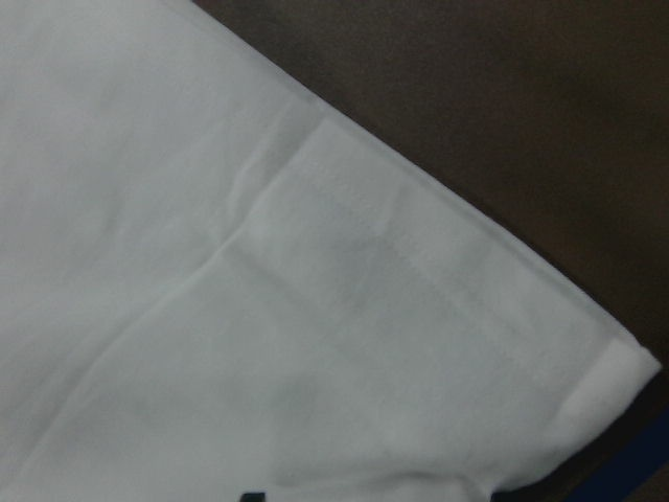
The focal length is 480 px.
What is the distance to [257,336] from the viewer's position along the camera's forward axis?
16.5 cm

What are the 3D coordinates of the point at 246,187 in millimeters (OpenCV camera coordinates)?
(-31, -22, 169)

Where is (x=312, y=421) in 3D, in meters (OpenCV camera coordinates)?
(-0.008, 0.056, 0.155)

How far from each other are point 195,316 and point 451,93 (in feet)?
0.38

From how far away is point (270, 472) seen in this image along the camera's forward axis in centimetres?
16.0

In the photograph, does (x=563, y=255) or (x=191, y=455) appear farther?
(x=191, y=455)

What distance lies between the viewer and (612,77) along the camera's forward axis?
0.13 m

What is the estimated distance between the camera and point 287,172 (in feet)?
0.54

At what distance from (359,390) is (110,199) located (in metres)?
0.12

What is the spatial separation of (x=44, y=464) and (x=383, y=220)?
0.550ft

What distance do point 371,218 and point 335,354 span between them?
4.5 centimetres

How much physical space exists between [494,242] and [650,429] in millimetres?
64

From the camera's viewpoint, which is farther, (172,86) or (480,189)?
(172,86)

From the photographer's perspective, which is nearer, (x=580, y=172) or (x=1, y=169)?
(x=580, y=172)

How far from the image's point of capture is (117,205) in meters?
0.19

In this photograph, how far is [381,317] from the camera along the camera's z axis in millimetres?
152

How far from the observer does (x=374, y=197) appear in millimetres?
155

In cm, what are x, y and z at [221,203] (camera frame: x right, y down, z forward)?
(-4.1, -1.6, 17.3)

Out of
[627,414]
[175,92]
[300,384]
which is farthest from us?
[175,92]

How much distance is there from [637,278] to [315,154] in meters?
0.10

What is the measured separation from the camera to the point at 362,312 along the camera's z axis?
0.15 metres

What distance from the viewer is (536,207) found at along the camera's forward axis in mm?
140

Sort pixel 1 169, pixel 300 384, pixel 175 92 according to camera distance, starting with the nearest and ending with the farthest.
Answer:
1. pixel 300 384
2. pixel 175 92
3. pixel 1 169
